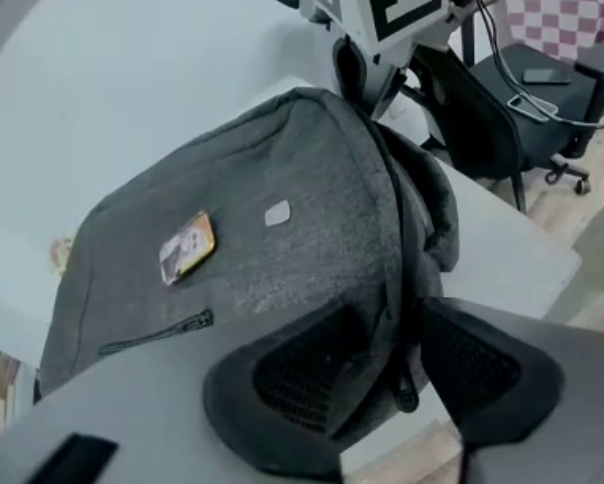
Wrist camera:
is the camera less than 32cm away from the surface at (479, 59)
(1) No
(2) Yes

(1) No

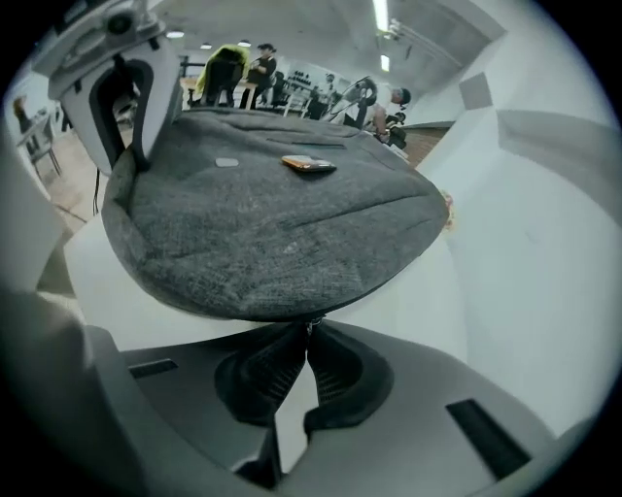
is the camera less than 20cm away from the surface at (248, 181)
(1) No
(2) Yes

(2) Yes

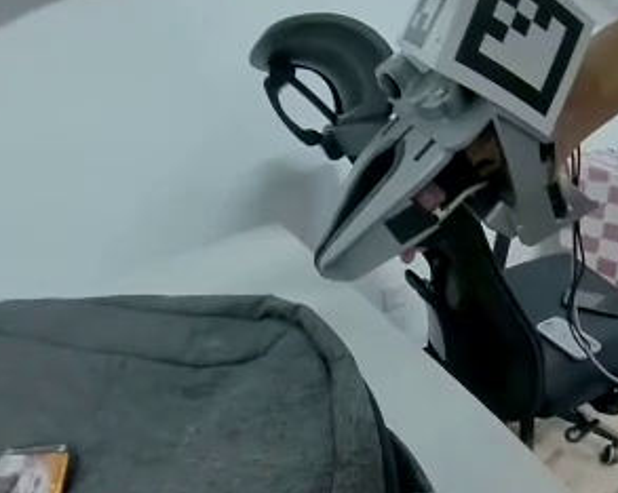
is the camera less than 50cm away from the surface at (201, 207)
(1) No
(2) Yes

(1) No

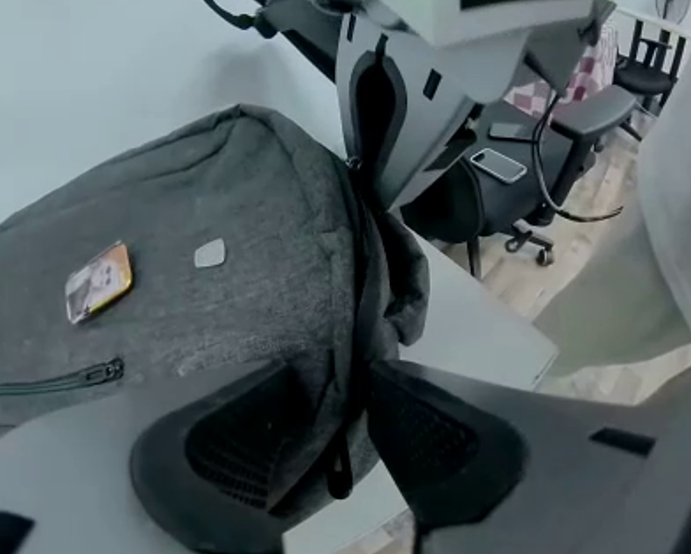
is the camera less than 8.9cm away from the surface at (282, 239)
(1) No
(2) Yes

(1) No

